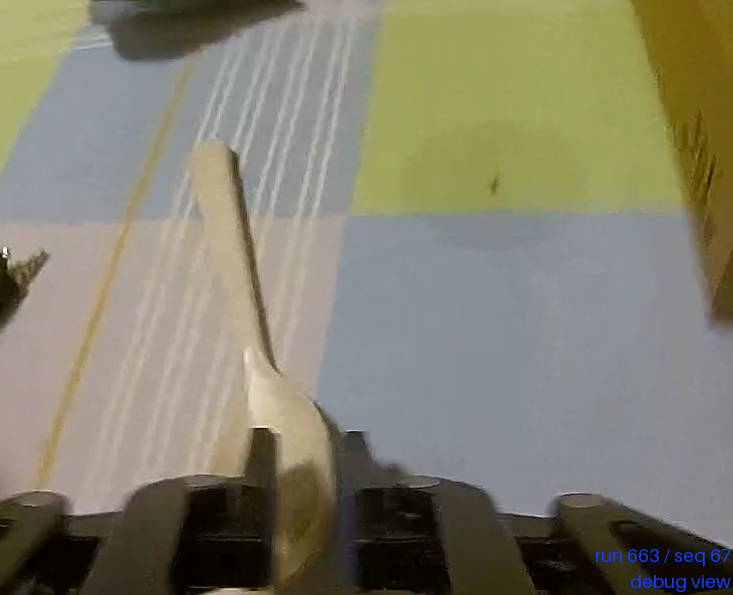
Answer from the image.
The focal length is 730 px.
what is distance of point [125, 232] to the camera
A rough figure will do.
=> About 23cm.
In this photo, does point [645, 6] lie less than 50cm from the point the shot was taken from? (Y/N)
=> Y.
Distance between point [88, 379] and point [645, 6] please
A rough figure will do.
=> About 21cm.
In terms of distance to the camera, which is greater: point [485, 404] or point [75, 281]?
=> Point [75, 281].
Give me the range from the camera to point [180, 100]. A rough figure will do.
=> About 26cm.
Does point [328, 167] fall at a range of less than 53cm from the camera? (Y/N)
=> Y.
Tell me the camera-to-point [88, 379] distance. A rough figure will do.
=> About 21cm.
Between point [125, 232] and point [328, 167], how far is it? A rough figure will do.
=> About 7cm.
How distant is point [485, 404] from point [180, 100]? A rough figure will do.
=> About 16cm.
